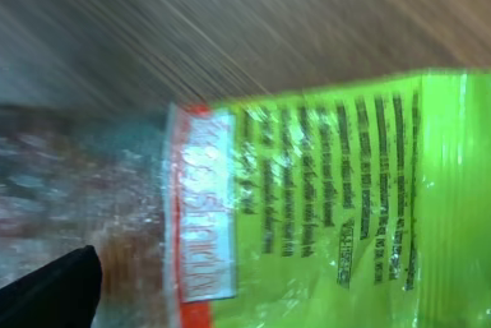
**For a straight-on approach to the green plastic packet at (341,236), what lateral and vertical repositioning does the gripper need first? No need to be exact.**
Right: 1 cm, up: 0 cm.

